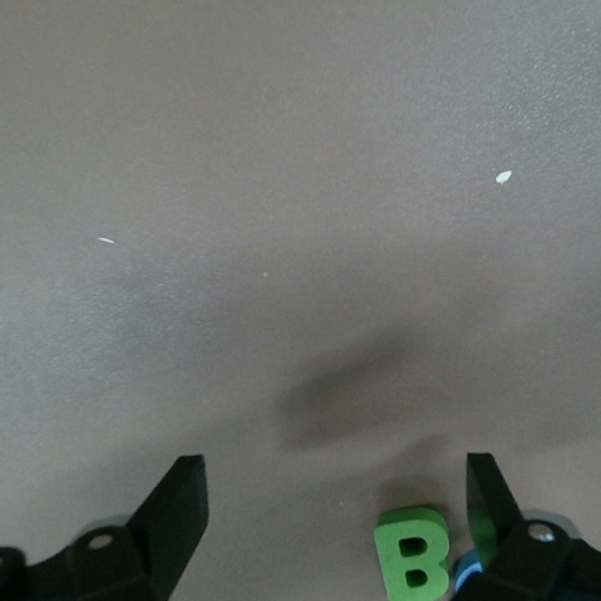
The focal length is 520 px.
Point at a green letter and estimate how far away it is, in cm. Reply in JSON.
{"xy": [413, 543], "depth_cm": 18.5}
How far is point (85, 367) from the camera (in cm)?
18.7
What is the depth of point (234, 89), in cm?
17.1
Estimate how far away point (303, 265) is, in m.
0.176
